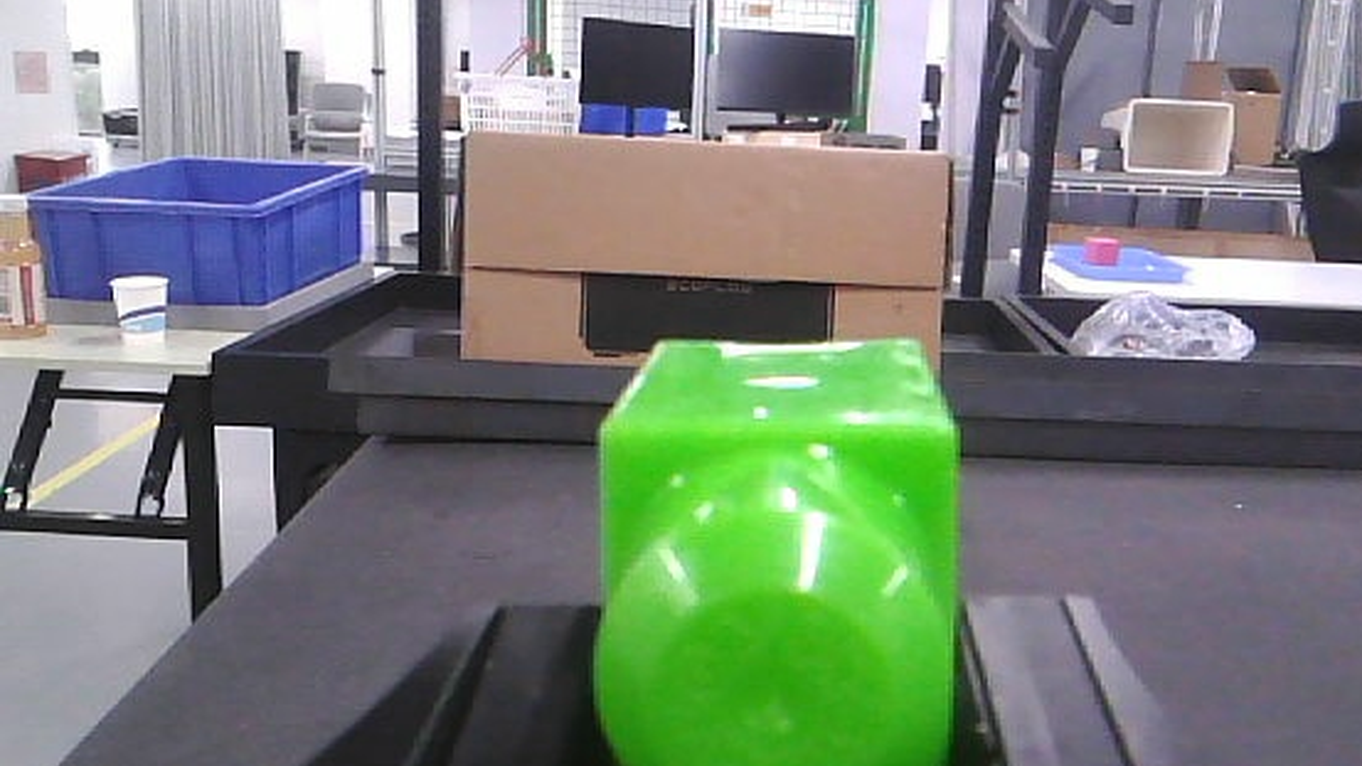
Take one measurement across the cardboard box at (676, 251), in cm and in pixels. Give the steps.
True span ≈ 43.8 cm
Edges: (467, 247), (944, 258)
Span in pixels = √((944 − 467)² + (258 − 247)²) = 477 px
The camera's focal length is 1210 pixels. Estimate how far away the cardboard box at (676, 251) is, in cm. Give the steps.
Distance = focal length × true span ÷ span in pixels = 1210 × 43.8 ÷ 477 = 111.1 cm
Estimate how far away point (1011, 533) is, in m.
0.968
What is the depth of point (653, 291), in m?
1.121
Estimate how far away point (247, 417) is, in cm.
137.1
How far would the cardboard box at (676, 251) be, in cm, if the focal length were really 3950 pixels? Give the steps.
Distance = focal length × true span ÷ span in pixels = 3950 × 43.8 ÷ 477 = 362.7 cm
